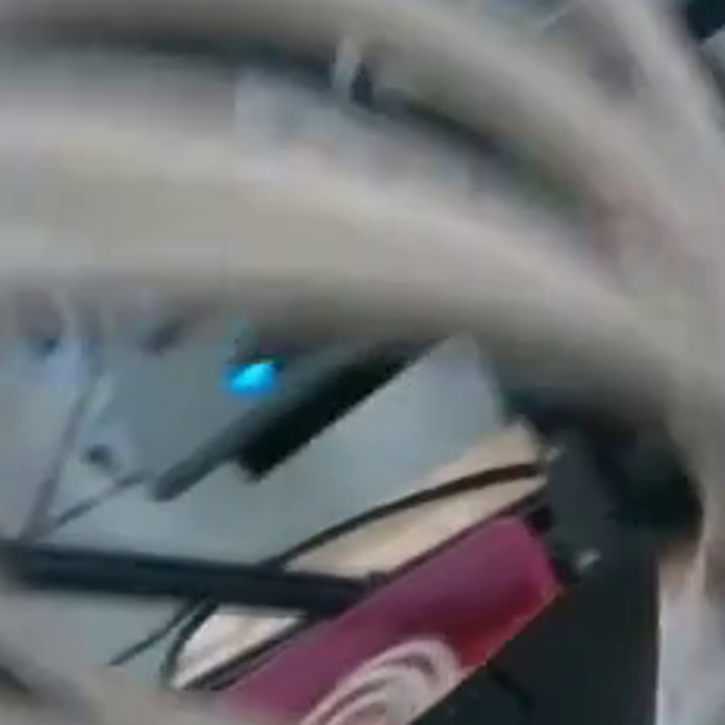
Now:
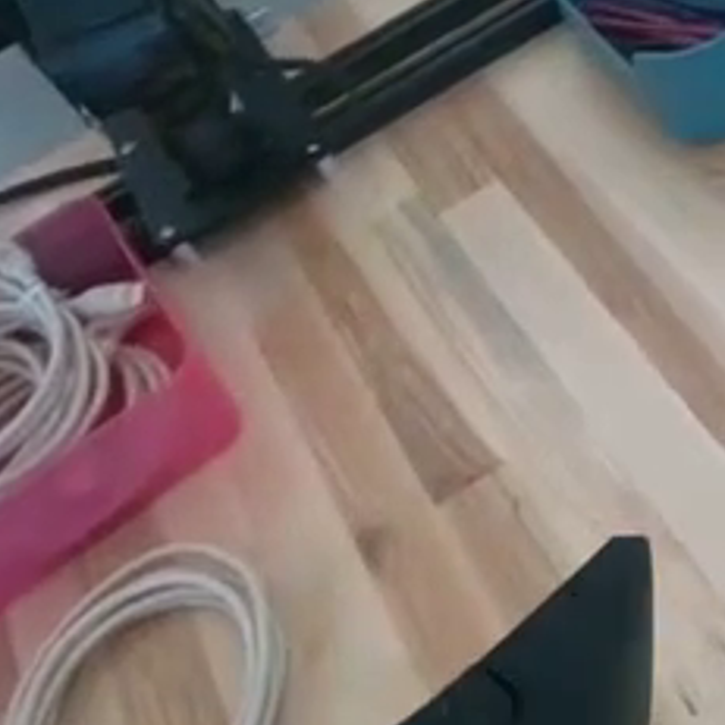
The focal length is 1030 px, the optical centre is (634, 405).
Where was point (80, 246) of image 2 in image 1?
[497, 571]
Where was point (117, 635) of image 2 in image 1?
out of view
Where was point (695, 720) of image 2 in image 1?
out of view
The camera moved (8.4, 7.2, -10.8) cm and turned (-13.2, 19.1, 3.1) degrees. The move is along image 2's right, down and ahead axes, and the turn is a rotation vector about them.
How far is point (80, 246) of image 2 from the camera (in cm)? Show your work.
Match in image 1: (497, 571)
Lens distortion: small
Corrected for the turn = (497, 571) rotated by (13.2, -19.1, -3.1) degrees = (123, 353)
Parallax in y = 353 − 246 = 107 px
Pixels from centre = 353 − 405 = -52 px
Depth = (focal length × move down − pixels from centre × move ahead) / parallax = (1030 × 7.2 − (-52) × (-10.8)) / 107 = (7416 − 561.6) / 107 = 6854.4 / 107 = 64.1 cm
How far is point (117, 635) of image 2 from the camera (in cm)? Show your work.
Match in image 1: out of view, so can't triangulate
Depth by eye ≈ 51.9 cm
